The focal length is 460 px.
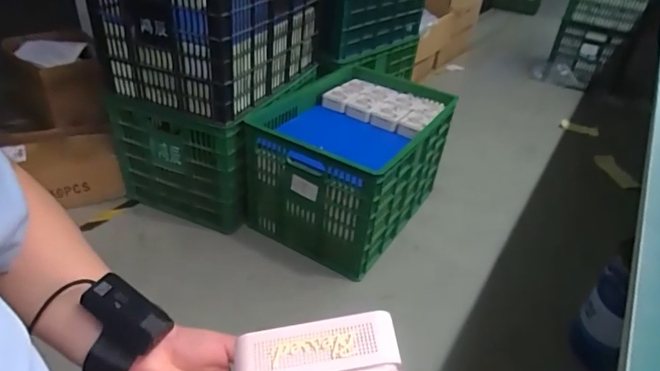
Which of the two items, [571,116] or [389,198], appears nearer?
[389,198]

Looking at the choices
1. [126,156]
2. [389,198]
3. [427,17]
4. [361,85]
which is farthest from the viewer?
[427,17]

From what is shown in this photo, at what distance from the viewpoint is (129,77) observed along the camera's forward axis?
4.300 feet

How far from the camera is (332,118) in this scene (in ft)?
4.946

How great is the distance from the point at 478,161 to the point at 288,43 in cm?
103.1

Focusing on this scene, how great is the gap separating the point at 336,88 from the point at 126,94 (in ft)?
2.175

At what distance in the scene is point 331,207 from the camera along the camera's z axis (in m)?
1.287

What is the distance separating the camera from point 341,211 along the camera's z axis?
1282 millimetres

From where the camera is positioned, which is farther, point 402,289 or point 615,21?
point 615,21

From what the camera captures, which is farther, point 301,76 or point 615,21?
point 615,21

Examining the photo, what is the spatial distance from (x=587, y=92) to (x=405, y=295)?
1.725m

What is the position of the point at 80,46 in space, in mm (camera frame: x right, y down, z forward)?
(-1044, -579, 1903)

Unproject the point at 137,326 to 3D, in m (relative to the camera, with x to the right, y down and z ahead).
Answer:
(-0.146, 0.107, 0.346)

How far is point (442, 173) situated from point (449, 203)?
0.147 metres

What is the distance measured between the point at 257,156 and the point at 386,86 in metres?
0.602

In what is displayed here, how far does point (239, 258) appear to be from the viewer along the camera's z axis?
5.055ft

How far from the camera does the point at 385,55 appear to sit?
1.878 meters

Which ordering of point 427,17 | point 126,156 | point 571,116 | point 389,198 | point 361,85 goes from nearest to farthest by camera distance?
point 389,198
point 126,156
point 361,85
point 427,17
point 571,116

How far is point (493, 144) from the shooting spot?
6.797 feet

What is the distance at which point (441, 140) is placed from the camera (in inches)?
61.92

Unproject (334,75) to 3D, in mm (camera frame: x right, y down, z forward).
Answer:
(17, -391, 1627)

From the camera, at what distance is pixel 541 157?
2.022 m

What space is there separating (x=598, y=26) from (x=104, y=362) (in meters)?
2.690
